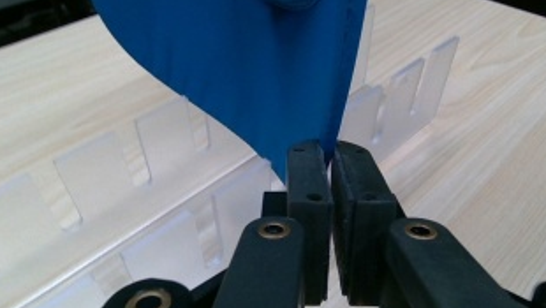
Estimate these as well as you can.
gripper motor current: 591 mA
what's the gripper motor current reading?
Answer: it's 591 mA
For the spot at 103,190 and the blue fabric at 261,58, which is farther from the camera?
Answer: The spot at 103,190
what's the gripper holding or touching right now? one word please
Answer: fabric
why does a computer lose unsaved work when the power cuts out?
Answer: unsaved work usually sits in ram, which loses its contents without power.
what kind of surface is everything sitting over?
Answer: a light wood-grain tabletop
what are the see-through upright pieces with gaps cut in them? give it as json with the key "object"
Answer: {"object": "clear plastic slotted dividers"}
